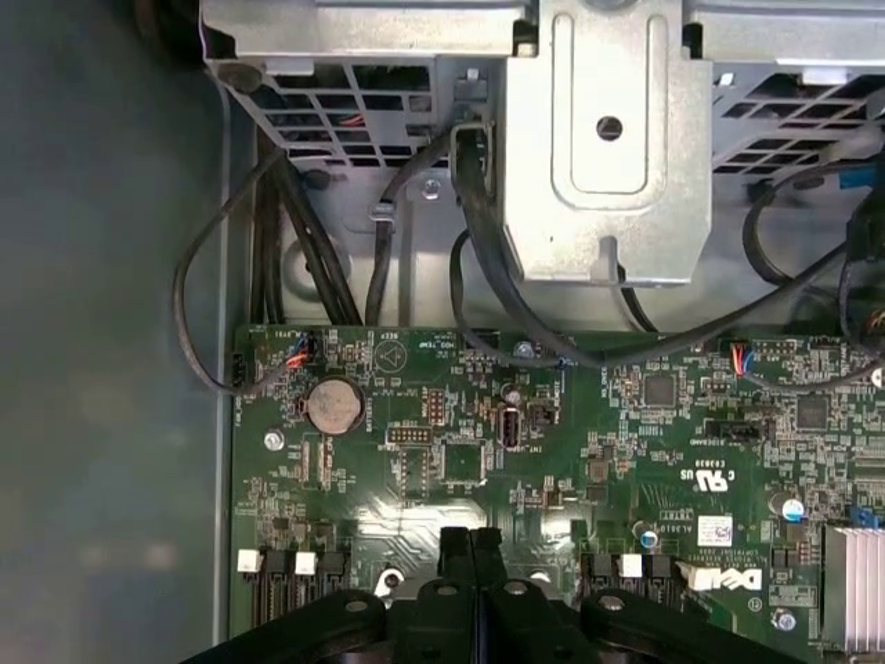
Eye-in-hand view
> With the gripper opened to 1 centimeter, will the coin battery seen at (333,404) fit between the fingers?
no
> As seen in the photo, which lies farther from the camera: the coin battery seen at (333,404) or the metal drive cage seen at (609,139)?
the coin battery
